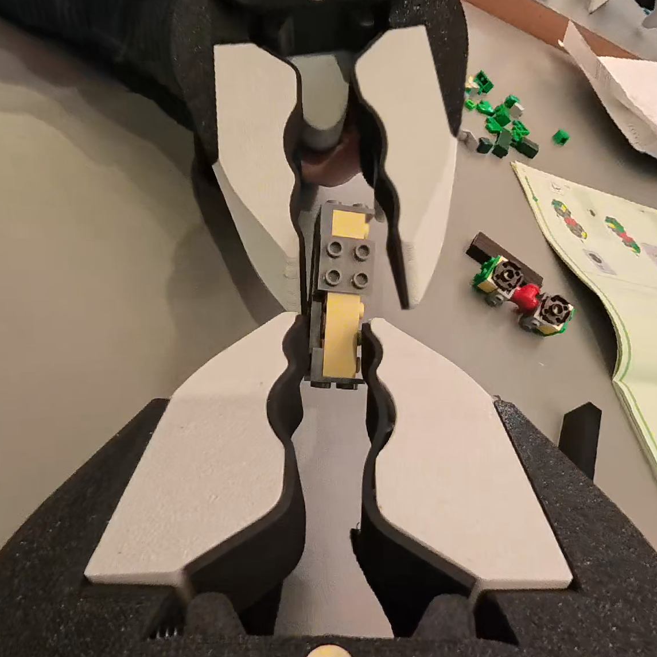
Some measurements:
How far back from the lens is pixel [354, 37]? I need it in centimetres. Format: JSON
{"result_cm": 16.9}
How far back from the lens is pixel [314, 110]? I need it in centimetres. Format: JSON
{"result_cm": 18.7}
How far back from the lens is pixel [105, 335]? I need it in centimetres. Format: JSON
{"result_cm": 16.6}
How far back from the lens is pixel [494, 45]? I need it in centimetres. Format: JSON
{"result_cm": 50.2}
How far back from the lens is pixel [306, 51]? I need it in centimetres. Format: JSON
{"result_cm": 17.5}
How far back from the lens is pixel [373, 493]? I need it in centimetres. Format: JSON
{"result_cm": 7.3}
